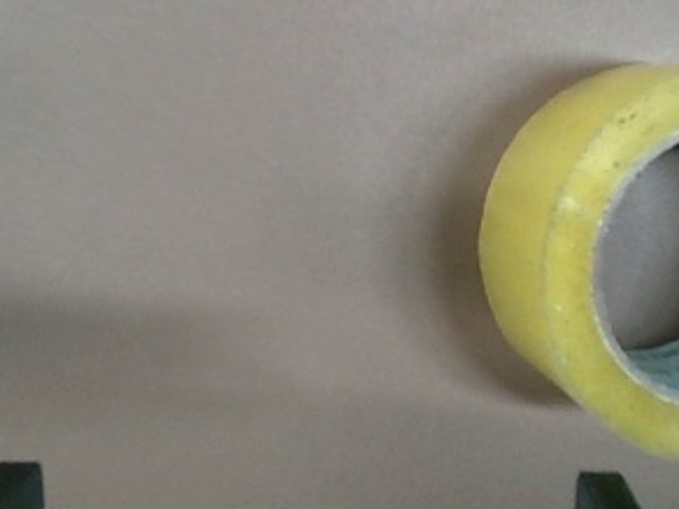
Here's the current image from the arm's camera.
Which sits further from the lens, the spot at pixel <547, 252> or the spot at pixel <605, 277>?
the spot at pixel <605, 277>
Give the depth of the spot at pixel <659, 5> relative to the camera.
0.269m
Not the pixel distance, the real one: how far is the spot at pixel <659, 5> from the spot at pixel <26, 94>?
0.188m
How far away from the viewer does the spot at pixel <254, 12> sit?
0.250m
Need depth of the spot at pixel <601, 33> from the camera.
0.267m
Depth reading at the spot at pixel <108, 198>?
0.253m
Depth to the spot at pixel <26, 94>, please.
0.245m
